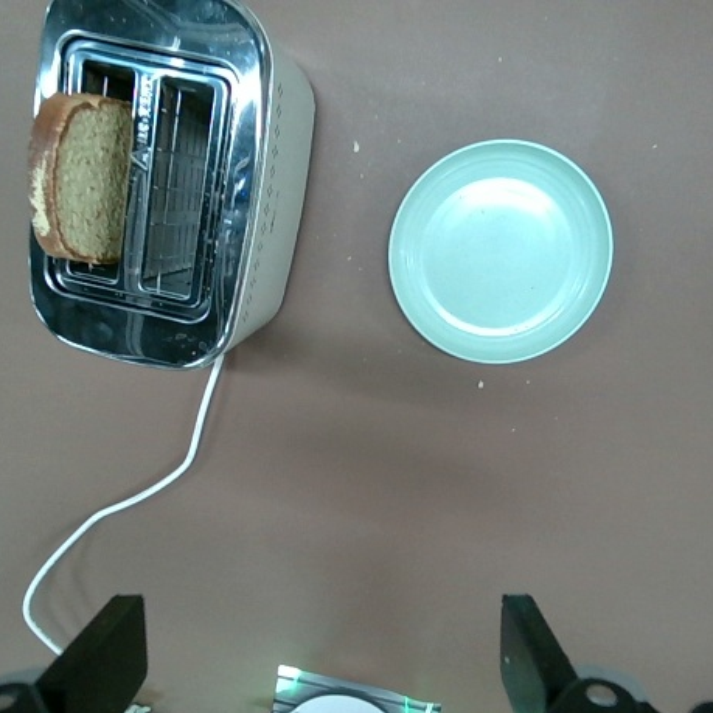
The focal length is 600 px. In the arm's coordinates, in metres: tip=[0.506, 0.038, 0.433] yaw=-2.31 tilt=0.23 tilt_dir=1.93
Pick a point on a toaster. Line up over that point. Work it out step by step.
Toaster: pixel (222, 104)
Where the gripper would land: (401, 310)
Error right in the image: about -0.103 m
Error up in the image: about 0.165 m
Image right, in the arm's axes = (cos(yaw), sin(yaw)) = (cos(-2.31), sin(-2.31)) = (-0.674, -0.739)
Image up, in the arm's axes = (-sin(yaw), cos(yaw)) = (0.739, -0.674)
Move = error right * image right + error up * image up = -0.103 * (-0.674, -0.739) + 0.165 * (0.739, -0.674) = (0.191, -0.035) m
New position = tip + move = (0.506, 0.038) + (0.191, -0.035) = (0.697, 0.003) m
Length of the move = sqrt(0.191^2 + (-0.035)^2) = 0.194 m
Already lined up (within 0.02 m)? 0.194 >= 0.02, so no
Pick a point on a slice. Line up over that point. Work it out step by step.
Slice: pixel (81, 132)
Where the gripper would land: (401, 310)
Error right in the image: about -0.184 m
Error up in the image: about 0.149 m
Image right, in the arm's axes = (cos(yaw), sin(yaw)) = (cos(-2.31), sin(-2.31)) = (-0.674, -0.739)
Image up, in the arm's axes = (-sin(yaw), cos(yaw)) = (0.739, -0.674)
Move = error right * image right + error up * image up = -0.184 * (-0.674, -0.739) + 0.149 * (0.739, -0.674) = (0.234, 0.036) m
New position = tip + move = (0.506, 0.038) + (0.234, 0.036) = (0.740, 0.074) m
Length of the move = sqrt(0.234^2 + 0.036^2) = 0.237 m
Already lined up (within 0.02 m)? 0.237 >= 0.02, so no
